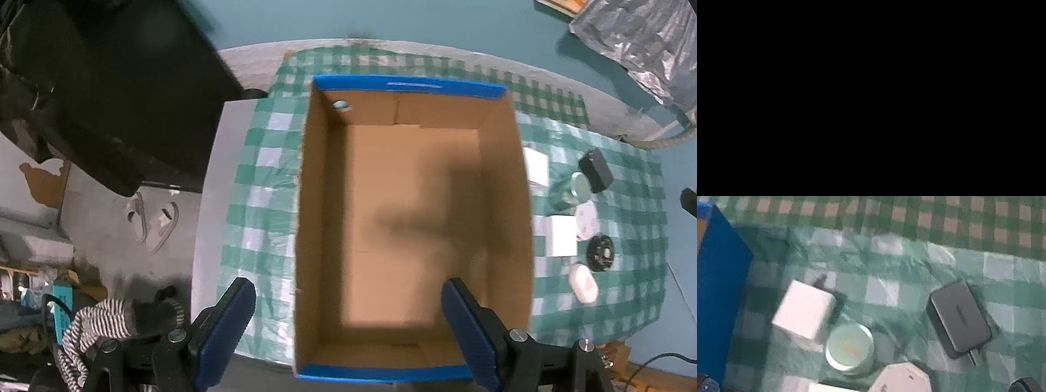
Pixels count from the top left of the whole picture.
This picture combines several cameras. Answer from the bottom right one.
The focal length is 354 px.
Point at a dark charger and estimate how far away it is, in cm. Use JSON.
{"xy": [959, 318], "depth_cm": 32.1}
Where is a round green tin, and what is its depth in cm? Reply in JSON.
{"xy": [850, 350], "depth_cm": 29.4}
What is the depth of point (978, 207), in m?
0.782
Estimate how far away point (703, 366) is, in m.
0.309
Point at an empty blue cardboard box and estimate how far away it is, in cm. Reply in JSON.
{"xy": [716, 278], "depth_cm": 33.2}
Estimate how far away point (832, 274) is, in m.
0.387
